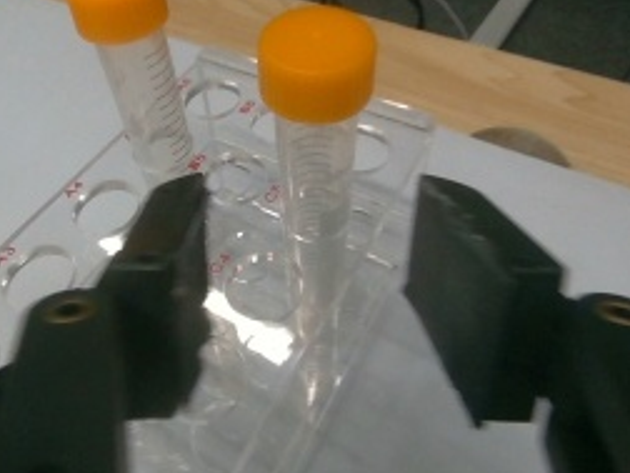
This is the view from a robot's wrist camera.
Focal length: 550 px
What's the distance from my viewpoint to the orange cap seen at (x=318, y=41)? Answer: Around 3.7 inches
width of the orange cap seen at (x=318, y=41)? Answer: Around 0.8 inches
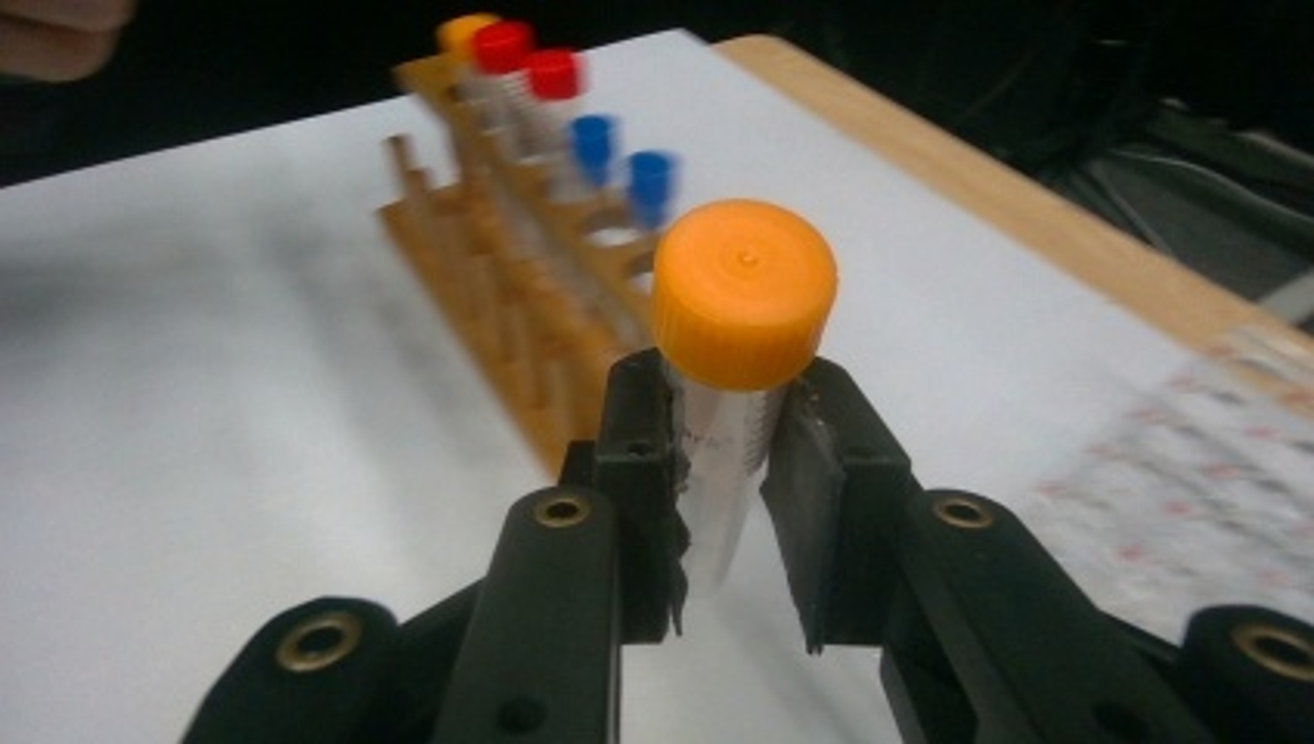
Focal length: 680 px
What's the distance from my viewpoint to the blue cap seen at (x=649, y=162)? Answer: Around 7.9 inches
